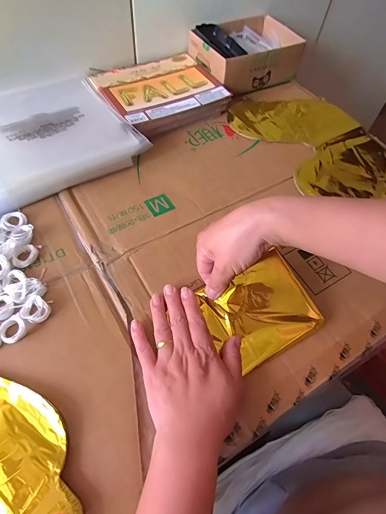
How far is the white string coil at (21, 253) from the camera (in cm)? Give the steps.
Edges: (15, 267), (35, 246)
True size ≈ 3.4 cm
Size in pixels = √((35 - 15)² + (267 - 246)²) = 29 px
Focal length ≈ 320 px
Distance from the camera = focal length · true size / size in pixels = 320 · 3.4 / 29 = 37.5 cm
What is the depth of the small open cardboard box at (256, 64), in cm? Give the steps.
Edges: (197, 63), (305, 42)
True size ≈ 20.8 cm
Size in pixels = √((305 - 197)² + (63 - 42)²) = 110 px
Distance from the camera = focal length · true size / size in pixels = 320 · 20.8 / 110 = 60.5 cm
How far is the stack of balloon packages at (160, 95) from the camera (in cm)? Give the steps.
Edges: (90, 77), (232, 96)
True size ≈ 24.8 cm
Size in pixels = √((232 - 90)² + (96 - 77)²) = 143 px
Distance from the camera = focal length · true size / size in pixels = 320 · 24.8 / 143 = 55.5 cm
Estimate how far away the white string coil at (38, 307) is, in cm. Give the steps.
Edges: (44, 300), (26, 321)
True size ≈ 3.0 cm
Size in pixels = √((44 - 26)² + (321 - 300)²) = 28 px
Distance from the camera = focal length · true size / size in pixels = 320 · 3.0 / 28 = 34.3 cm
